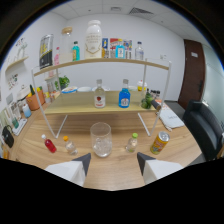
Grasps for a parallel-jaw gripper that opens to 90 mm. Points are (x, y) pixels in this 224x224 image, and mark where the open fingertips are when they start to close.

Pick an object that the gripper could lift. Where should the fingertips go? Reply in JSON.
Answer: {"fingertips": [[43, 144], [50, 138]]}

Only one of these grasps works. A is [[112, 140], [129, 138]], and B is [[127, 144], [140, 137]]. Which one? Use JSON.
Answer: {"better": "B", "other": "finger_hits_object"}

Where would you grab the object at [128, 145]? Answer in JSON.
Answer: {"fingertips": [[125, 138], [141, 143]]}

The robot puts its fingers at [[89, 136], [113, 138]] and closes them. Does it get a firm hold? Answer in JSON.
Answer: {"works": true}

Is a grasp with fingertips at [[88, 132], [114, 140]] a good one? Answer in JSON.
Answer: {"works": true}

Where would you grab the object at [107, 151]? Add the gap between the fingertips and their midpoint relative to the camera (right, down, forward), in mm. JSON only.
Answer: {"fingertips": [[87, 136], [114, 133]], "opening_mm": 85, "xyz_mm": [-35, 72, 270]}

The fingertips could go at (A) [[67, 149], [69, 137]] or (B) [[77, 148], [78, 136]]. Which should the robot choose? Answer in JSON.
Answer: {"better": "A", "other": "misses"}

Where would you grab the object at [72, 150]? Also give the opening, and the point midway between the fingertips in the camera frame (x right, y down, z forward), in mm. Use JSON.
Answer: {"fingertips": [[60, 142], [77, 143]], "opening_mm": 72, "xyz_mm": [-159, 111, 277]}

